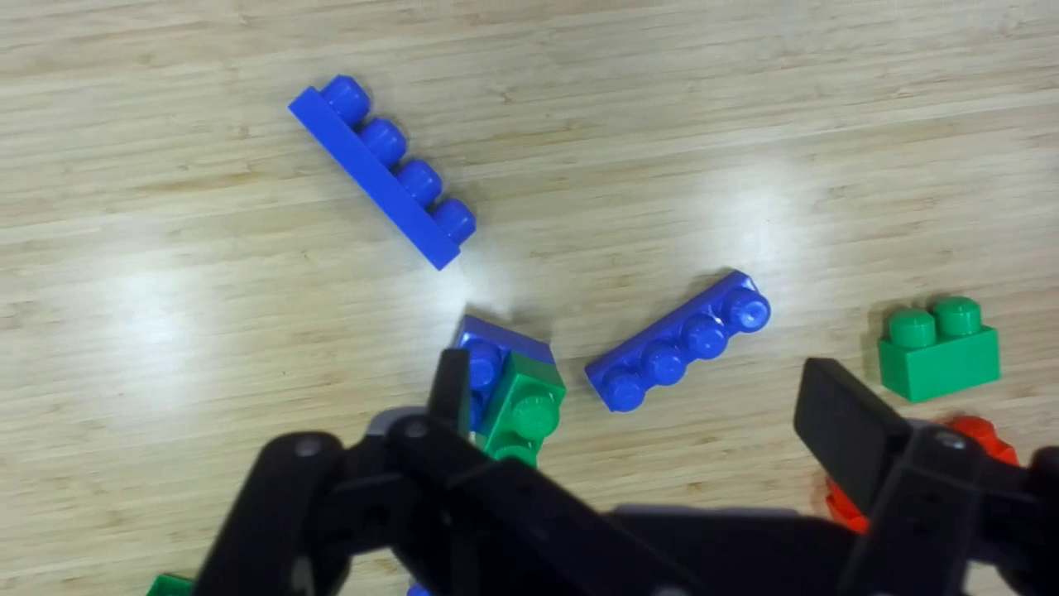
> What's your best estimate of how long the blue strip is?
About 12.2 cm.
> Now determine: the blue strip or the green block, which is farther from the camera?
The blue strip.
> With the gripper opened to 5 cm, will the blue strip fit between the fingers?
Yes.
